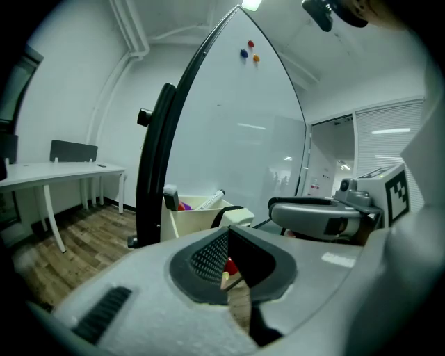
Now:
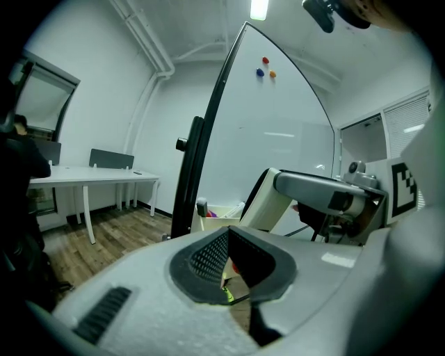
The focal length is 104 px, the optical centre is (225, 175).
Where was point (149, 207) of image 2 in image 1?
[116, 204]
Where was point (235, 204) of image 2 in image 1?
[211, 193]
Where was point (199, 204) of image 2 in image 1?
[166, 194]
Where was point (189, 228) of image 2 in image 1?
[158, 225]
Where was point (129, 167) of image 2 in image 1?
[93, 160]
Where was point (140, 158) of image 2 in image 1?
[105, 148]
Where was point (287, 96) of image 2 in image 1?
[267, 83]
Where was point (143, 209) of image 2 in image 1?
[111, 206]
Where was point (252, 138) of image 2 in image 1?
[230, 119]
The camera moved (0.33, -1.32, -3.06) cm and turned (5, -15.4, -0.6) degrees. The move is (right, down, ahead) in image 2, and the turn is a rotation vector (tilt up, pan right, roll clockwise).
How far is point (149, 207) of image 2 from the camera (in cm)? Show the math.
Same point in image 1: (116, 204)
Lens distortion: too large to triangulate
Depth ≈ 166.6 cm
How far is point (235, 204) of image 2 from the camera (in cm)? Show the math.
Same point in image 1: (211, 193)
Lens distortion: small
With the camera's turn undone = (211, 193) rotated by (-5, 15.4, 0.6) degrees = (239, 203)
Parallax in x = 239 - 235 = 4 px, too small to triangulate
Depth ≈ 24.6 cm
